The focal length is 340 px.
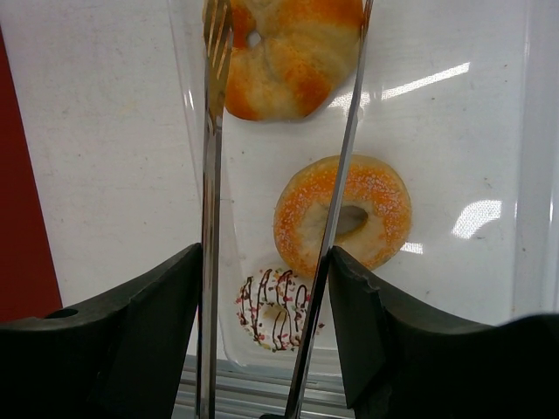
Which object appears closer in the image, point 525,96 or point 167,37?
point 525,96

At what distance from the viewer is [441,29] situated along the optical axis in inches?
8.32

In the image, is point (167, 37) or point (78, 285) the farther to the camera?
point (78, 285)

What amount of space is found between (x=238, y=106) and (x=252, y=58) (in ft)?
0.104

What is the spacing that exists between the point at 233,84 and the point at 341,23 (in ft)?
0.251

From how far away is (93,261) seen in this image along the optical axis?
33.8 cm

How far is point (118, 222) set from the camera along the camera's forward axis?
318mm

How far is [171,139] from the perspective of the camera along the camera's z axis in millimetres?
282

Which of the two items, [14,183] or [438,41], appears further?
[14,183]

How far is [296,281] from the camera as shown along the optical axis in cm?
25.3

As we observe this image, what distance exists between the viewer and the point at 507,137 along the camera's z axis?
0.216 meters

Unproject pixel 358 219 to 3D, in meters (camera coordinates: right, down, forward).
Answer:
(0.053, 0.003, 0.231)

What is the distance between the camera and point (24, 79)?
1.006 feet

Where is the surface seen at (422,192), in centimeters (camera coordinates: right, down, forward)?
(10.0, -1.6, 23.8)

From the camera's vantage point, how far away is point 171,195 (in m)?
0.296

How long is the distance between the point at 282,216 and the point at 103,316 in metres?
0.168

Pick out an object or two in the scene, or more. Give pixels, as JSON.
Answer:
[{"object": "clear tray", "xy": [454, 131]}]

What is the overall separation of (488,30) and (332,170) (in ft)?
0.413
